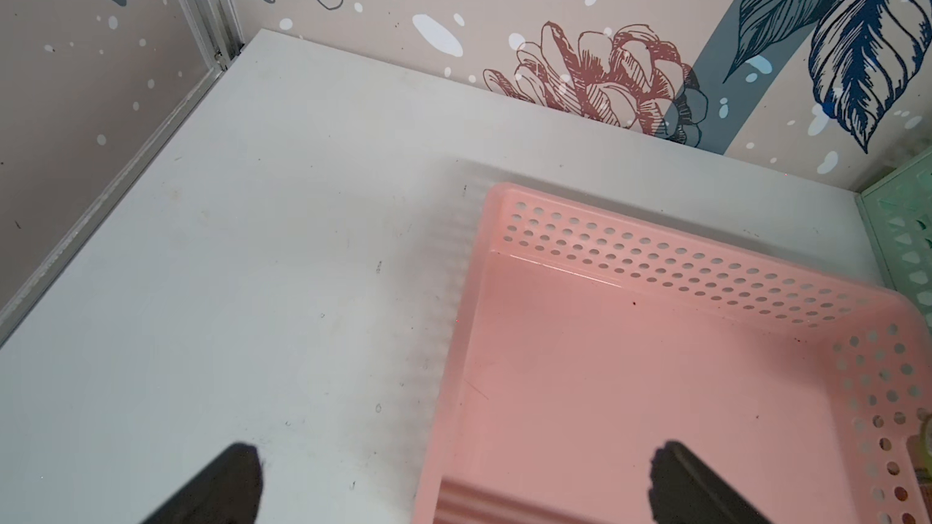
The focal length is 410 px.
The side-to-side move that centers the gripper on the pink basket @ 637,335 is 6.2 in to the right.
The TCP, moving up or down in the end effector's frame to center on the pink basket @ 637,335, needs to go 6.1 in down.
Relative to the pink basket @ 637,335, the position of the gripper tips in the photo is lower.
